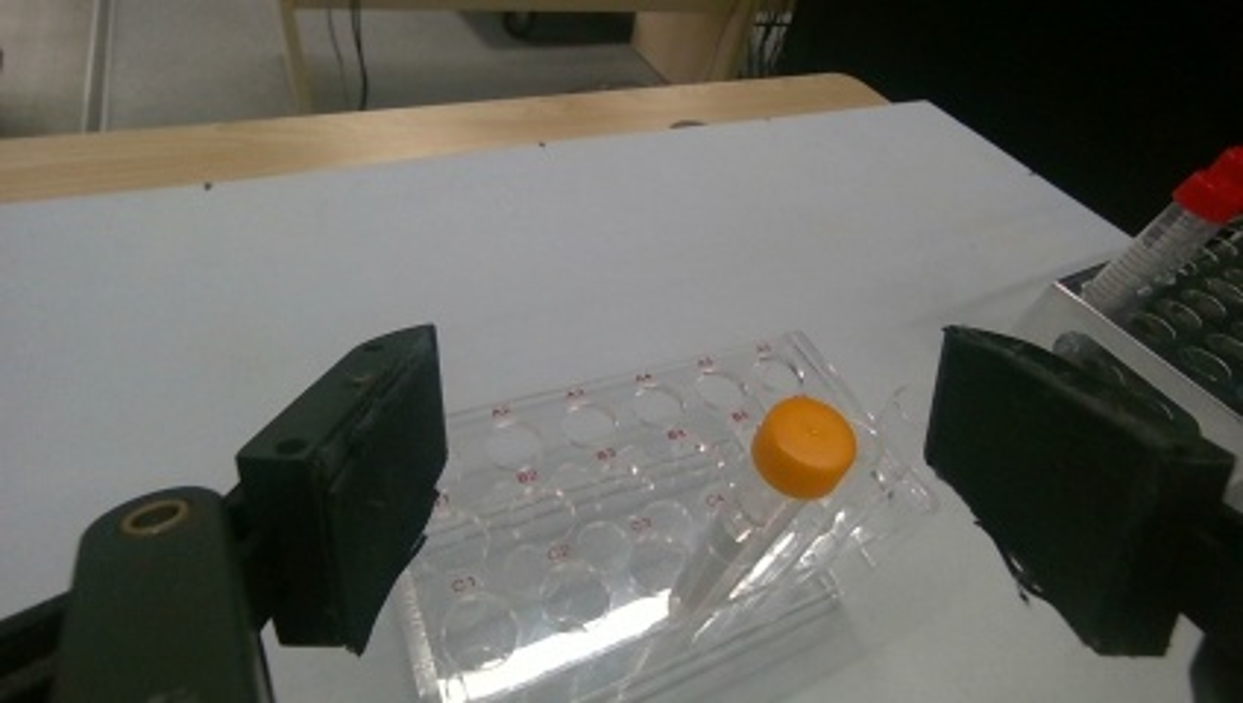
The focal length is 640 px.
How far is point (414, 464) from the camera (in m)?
0.086
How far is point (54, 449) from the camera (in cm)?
23.0
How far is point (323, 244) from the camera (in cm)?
32.9
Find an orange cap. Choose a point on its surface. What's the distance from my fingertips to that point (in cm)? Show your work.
Where the fingertips would meet: at (679, 387), depth ≈ 11.2 cm
Orange cap: at (804, 437), depth ≈ 13.7 cm
Ahead = object depth - fingertip depth = 13.7 - 11.2 = 2.5 cm
Right of the fingertips ≈ 2.9 cm
Down from the fingertips ≈ 1.2 cm
Total distance = sqrt(ahead^2 + right^2 + down^2) = sqrt(2.5^2 + 2.9^2 + 1.2^2) = 4.0 cm
